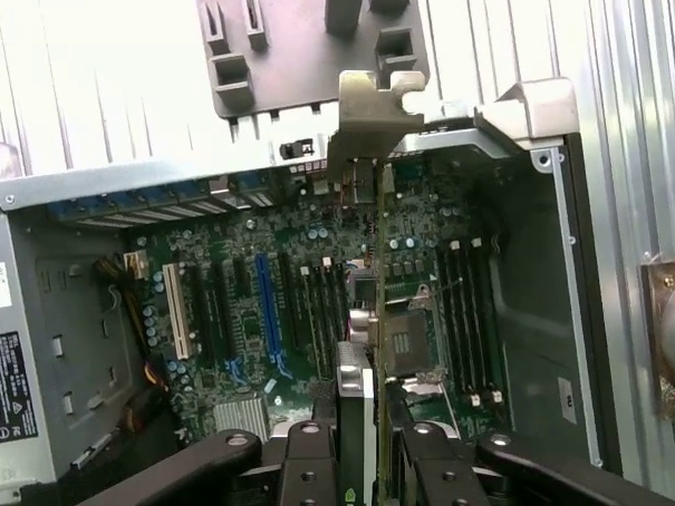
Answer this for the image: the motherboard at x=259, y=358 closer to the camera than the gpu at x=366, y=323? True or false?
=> False
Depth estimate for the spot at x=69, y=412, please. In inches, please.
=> 11.0 inches
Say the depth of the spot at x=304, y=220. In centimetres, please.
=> 40.5 centimetres
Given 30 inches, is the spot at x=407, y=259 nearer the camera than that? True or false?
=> True
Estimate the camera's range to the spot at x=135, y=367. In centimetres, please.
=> 38.1 centimetres
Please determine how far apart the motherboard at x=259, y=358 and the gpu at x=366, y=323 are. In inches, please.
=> 10.8 inches
